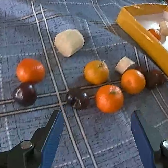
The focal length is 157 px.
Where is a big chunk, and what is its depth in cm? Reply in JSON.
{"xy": [69, 42], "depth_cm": 22.2}
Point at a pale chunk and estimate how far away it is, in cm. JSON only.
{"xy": [166, 28], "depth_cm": 36.3}
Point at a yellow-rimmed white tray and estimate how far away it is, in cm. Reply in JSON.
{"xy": [152, 54], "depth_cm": 29.4}
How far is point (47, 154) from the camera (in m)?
0.074
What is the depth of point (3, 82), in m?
0.178
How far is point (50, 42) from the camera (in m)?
0.247
